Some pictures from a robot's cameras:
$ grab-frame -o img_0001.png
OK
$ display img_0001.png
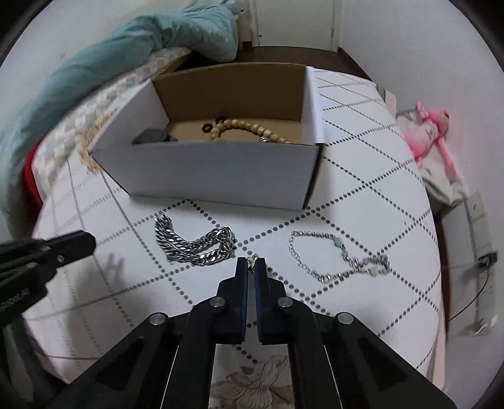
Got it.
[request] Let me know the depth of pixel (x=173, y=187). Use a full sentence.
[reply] Relative to the camera, pixel (x=173, y=187) sits at a depth of 14.7cm.
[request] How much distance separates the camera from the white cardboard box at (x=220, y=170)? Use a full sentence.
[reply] From the viewpoint of this photo, the white cardboard box at (x=220, y=170) is 11.8cm away.
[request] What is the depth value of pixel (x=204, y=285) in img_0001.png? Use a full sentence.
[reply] The distance between the lens and pixel (x=204, y=285) in img_0001.png is 13.0cm.
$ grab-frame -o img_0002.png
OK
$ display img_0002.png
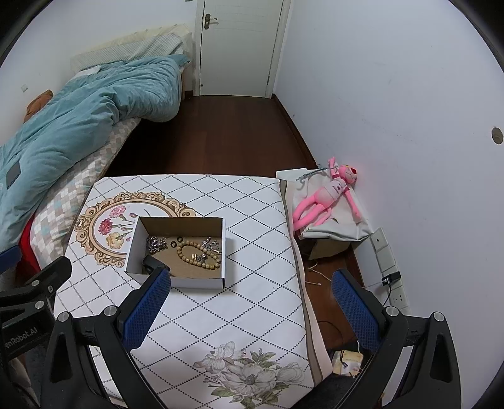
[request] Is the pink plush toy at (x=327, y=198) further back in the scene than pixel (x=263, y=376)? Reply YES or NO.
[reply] YES
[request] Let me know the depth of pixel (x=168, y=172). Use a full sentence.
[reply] In camera coordinates, pixel (x=168, y=172) has a depth of 112.4cm.
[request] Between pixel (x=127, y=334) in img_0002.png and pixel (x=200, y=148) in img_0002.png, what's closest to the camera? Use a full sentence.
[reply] Of pixel (x=200, y=148) in img_0002.png and pixel (x=127, y=334) in img_0002.png, the one nearer the lens is pixel (x=127, y=334) in img_0002.png.
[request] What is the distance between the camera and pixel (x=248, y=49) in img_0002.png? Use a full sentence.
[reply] By my estimate, pixel (x=248, y=49) in img_0002.png is 151.2cm from the camera.
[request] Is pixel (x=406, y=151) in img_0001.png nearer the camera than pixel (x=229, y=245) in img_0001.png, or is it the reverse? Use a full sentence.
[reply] Out of pixel (x=406, y=151) in img_0001.png and pixel (x=229, y=245) in img_0001.png, closest to the camera is pixel (x=229, y=245) in img_0001.png.
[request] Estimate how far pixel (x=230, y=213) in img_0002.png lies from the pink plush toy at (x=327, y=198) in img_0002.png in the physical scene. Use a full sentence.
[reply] A string stretched from the pink plush toy at (x=327, y=198) in img_0002.png to pixel (x=230, y=213) in img_0002.png would measure 53.9cm.
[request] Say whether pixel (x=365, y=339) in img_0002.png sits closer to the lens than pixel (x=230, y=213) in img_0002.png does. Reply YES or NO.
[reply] YES
